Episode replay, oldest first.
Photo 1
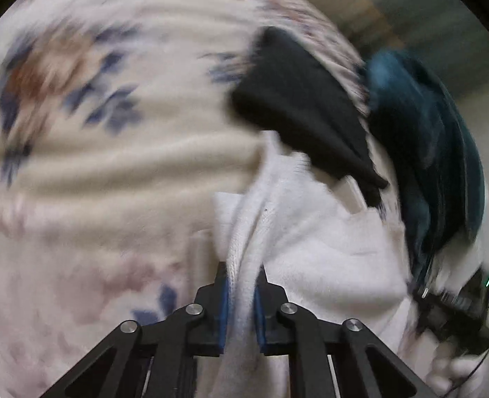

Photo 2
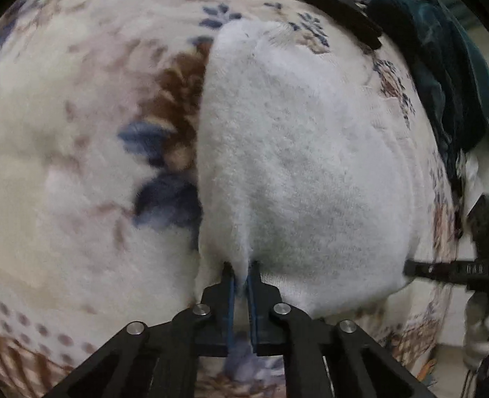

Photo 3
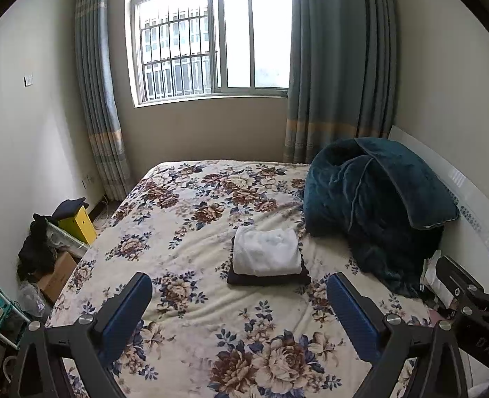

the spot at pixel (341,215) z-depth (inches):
35.0
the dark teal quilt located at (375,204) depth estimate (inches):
33.9
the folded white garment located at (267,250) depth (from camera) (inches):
30.0
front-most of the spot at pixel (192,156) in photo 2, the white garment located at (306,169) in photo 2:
white garment located at (306,169) in photo 2
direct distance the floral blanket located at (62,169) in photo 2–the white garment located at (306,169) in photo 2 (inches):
7.0
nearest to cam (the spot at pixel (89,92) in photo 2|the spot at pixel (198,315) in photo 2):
spot at pixel (198,315) in photo 2
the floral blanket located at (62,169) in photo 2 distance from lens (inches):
4.5
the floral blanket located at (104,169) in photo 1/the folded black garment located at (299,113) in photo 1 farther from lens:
folded black garment
